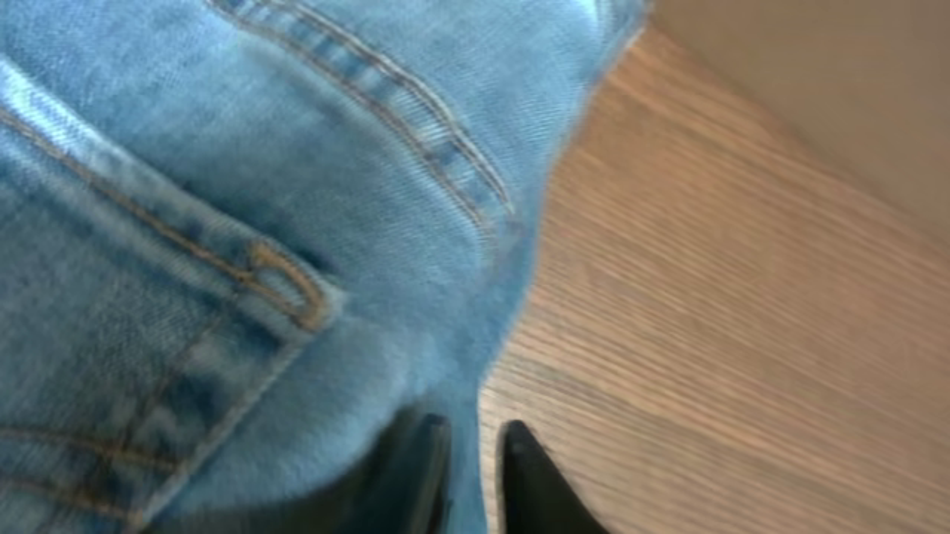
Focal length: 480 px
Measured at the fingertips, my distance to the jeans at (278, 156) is 9.6 cm.
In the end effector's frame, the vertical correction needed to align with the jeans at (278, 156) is 4.1 cm up.
